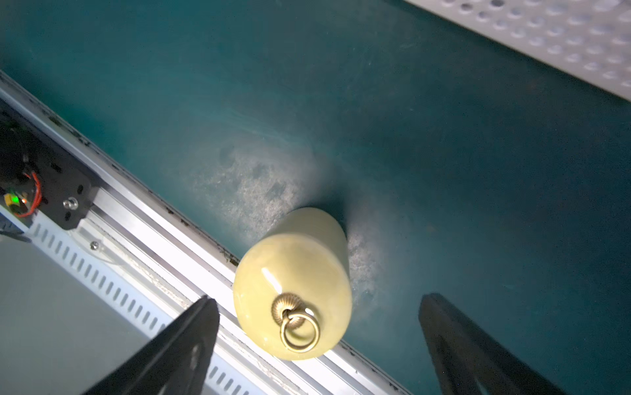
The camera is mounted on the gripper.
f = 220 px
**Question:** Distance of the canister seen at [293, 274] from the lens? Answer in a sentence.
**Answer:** The canister seen at [293, 274] is at a depth of 135 mm.

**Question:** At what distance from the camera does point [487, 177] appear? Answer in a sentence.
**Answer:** The camera is separated from point [487, 177] by 207 mm.

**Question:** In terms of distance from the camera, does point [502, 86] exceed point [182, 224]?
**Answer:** No

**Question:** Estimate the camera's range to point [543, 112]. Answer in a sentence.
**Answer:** The distance between the camera and point [543, 112] comes out to 196 mm.

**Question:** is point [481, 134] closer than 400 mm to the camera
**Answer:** Yes

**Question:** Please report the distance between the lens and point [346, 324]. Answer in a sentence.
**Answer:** The estimated depth of point [346, 324] from the camera is 139 mm.

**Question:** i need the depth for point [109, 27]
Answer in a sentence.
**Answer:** The image puts point [109, 27] at a depth of 228 mm.

